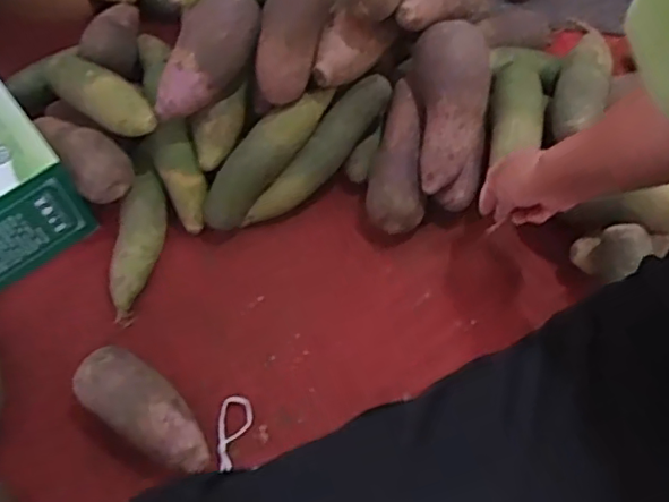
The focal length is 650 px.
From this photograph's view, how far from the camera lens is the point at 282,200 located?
0.798 m

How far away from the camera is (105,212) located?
2.628 ft

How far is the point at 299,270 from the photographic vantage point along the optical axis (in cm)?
77.5

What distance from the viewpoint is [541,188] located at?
60.4 centimetres

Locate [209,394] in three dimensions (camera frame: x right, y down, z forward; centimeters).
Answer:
(-13.3, 15.3, 68.3)

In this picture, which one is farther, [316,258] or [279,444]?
[316,258]

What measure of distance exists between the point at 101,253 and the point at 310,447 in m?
0.602

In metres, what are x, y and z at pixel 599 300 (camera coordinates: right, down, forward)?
(0.157, 0.030, 0.398)

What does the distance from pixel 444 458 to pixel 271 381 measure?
0.444 metres

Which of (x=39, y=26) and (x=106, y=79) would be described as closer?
(x=106, y=79)

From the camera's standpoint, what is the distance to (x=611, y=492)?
0.275 metres

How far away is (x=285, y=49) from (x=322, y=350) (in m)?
0.337

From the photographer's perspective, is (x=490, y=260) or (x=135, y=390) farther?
(x=490, y=260)

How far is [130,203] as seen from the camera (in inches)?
30.13

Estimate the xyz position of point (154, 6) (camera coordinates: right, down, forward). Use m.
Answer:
(-0.253, -0.341, 0.927)

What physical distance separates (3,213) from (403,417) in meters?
0.560

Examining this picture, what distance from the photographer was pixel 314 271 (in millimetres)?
780

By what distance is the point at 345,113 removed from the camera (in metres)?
0.781

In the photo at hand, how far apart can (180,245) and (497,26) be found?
0.514 meters

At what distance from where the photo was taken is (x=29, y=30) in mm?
1019

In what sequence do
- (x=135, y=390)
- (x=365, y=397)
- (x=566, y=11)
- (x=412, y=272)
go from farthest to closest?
(x=566, y=11)
(x=412, y=272)
(x=365, y=397)
(x=135, y=390)

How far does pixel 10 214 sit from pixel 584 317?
588 millimetres

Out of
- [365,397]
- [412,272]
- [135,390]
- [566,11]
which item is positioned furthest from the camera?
[566,11]
